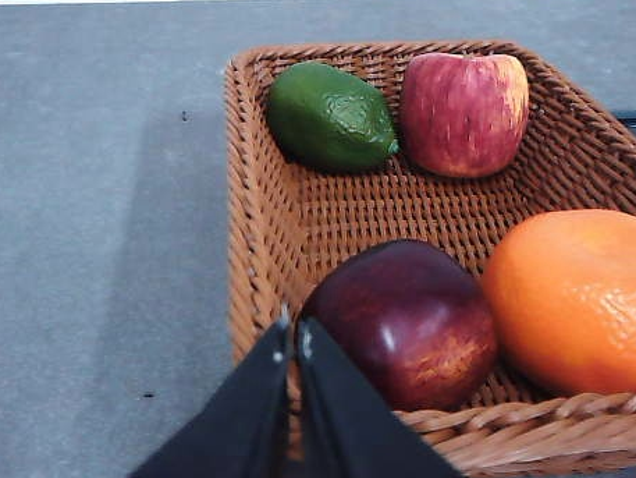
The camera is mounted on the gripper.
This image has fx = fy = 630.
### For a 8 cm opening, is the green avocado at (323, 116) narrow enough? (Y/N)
Y

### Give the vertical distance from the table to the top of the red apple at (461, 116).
The top of the red apple at (461, 116) is 8.2 cm above the table.

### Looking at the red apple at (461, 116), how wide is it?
The red apple at (461, 116) measures 6.7 cm across.

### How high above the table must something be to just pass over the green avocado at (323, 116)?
Measured up from the table, the highest point of the green avocado at (323, 116) is at 6.6 cm.

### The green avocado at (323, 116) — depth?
The green avocado at (323, 116) sits 34.7 cm from the camera.

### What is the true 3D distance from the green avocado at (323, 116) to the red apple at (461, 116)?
The distance of the green avocado at (323, 116) from the red apple at (461, 116) is about 7.3 cm.

